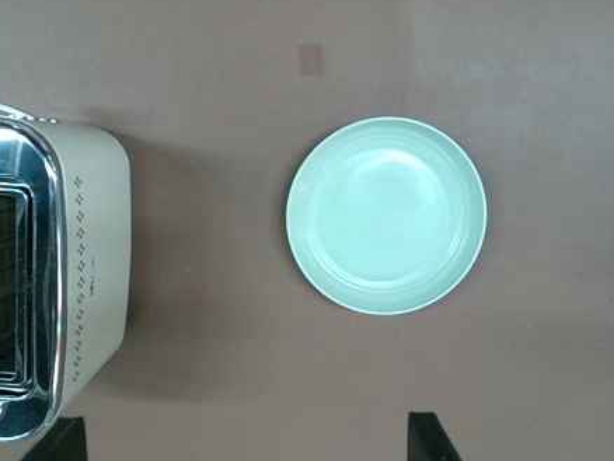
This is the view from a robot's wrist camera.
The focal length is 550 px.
Is the point at <297, 184> at less than 0.32 m from the camera?
(A) Yes (B) No
B
If you measured straight from the point at <334, 328> to the point at <328, 294> with a ruler, what would you get?
(A) 0.05 m (B) 0.03 m
A
Give me the range from the camera to the point at <589, 436>.
(A) 0.61 m (B) 0.88 m
A
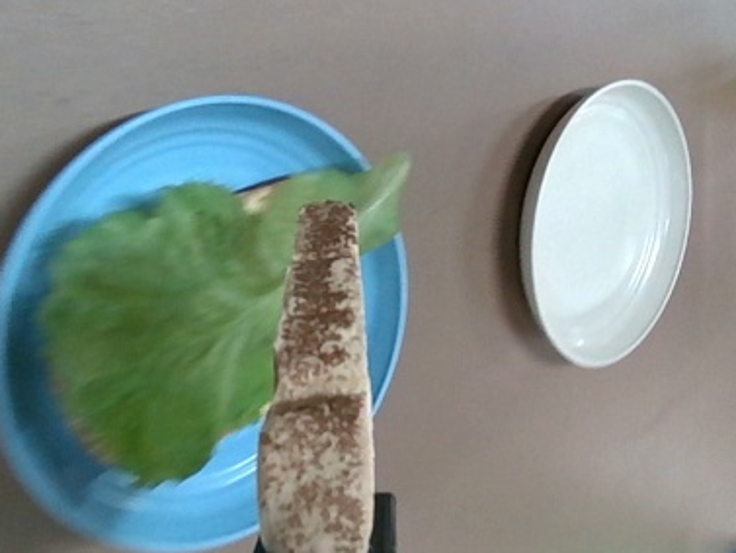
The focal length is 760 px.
Is the point at <284, 233> at less than 0.2 m from the camera?
(A) Yes (B) No
B
If you measured straight from the point at <284, 233> to the point at <250, 407> with a ruler, what would you get?
(A) 0.13 m (B) 0.08 m
B
Give me the range from the camera to the point at <123, 256>.
(A) 1.03 m (B) 0.29 m (C) 0.45 m (D) 0.68 m
B
